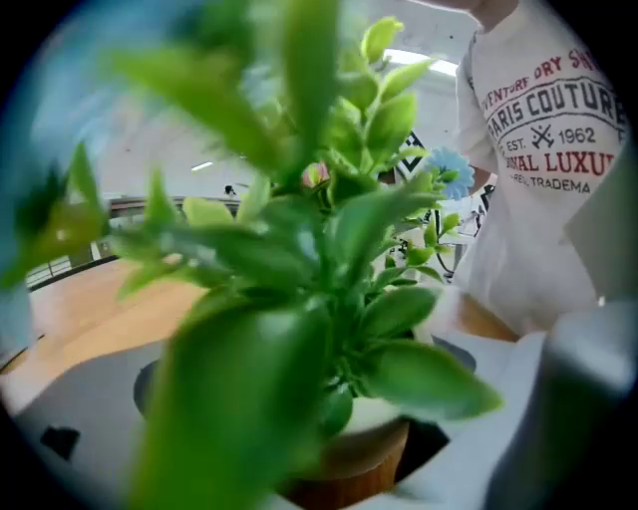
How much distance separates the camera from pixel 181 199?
0.636 metres
